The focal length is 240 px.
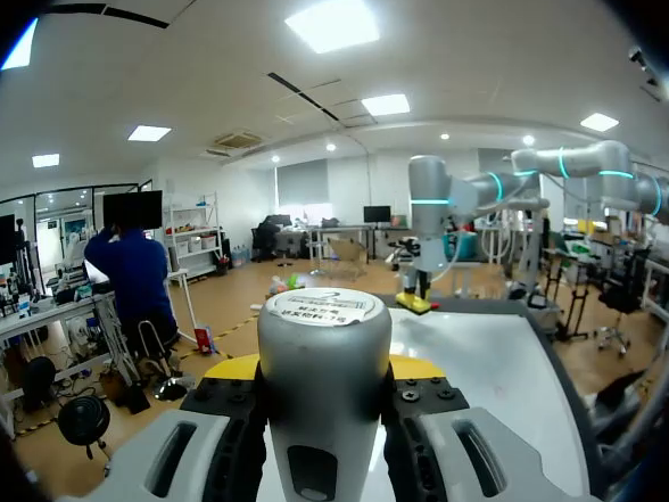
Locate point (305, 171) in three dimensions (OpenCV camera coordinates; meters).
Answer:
(-0.694, -1.926, 5.573)

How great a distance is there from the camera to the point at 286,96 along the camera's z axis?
8.271ft

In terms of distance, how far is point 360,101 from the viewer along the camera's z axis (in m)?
2.845

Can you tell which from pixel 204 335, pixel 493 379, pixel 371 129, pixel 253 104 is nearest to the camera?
pixel 493 379

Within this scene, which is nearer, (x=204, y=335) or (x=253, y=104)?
(x=204, y=335)

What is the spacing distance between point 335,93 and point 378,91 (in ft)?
1.803

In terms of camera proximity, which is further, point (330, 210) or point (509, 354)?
point (330, 210)

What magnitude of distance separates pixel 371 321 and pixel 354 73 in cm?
282.9

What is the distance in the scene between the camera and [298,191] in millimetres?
5704

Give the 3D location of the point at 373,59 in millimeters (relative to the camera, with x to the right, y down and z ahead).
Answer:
(404, -1910, 1823)

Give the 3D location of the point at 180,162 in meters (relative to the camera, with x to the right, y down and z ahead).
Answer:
(-3.161, -1.845, 3.981)

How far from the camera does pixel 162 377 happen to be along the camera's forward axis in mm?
1243

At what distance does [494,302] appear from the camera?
74.4 centimetres

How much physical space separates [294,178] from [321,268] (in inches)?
94.61

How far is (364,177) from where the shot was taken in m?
5.203

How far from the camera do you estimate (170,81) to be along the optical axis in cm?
155.0

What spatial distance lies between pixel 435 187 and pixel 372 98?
9.370 ft

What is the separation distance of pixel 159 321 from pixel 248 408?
158.3cm

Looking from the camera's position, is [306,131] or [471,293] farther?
[306,131]

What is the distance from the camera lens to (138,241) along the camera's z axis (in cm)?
113.1

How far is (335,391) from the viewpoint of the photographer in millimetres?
67

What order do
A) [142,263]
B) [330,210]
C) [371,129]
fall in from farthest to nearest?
[330,210]
[371,129]
[142,263]

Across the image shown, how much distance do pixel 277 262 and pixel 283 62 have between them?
442.0 centimetres
